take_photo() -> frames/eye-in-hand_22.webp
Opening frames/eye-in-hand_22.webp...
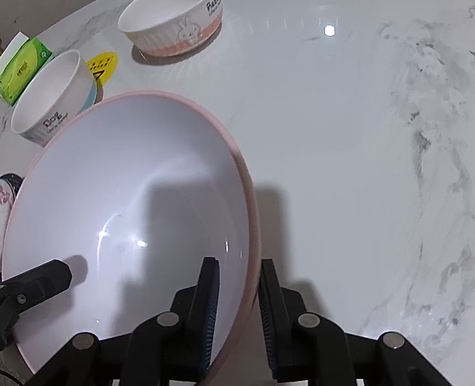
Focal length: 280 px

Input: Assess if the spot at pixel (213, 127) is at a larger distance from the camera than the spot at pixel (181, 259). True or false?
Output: false
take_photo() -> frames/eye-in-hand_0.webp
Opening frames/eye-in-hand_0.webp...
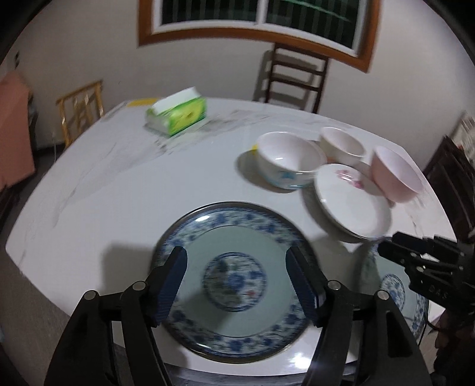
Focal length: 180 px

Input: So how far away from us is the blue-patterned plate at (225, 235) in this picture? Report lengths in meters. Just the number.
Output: 0.231
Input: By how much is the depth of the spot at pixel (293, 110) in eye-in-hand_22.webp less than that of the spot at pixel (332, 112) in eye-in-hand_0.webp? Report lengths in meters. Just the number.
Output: 0.849
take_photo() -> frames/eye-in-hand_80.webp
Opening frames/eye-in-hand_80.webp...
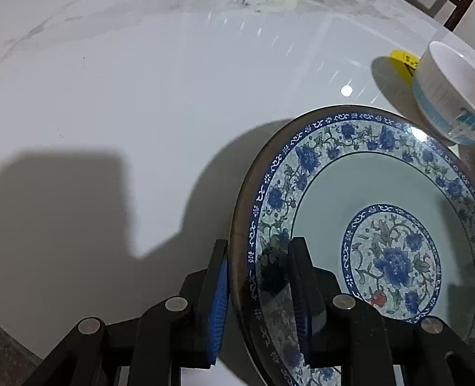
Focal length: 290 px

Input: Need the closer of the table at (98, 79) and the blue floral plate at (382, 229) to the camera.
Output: blue floral plate
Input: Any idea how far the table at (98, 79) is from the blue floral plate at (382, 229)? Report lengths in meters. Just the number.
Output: 0.217
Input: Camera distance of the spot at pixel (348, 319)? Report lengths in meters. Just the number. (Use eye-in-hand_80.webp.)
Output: 0.069
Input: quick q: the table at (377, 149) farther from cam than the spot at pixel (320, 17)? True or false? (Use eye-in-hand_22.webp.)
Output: false
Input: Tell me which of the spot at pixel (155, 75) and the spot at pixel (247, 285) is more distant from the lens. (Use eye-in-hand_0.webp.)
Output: spot at pixel (155, 75)
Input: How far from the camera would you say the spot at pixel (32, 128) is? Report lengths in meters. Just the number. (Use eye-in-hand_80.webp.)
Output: 0.159
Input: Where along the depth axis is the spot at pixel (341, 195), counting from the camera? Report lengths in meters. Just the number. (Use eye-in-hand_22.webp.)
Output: 0.176
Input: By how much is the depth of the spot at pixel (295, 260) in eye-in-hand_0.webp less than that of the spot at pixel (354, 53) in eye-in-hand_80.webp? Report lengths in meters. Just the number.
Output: 0.177
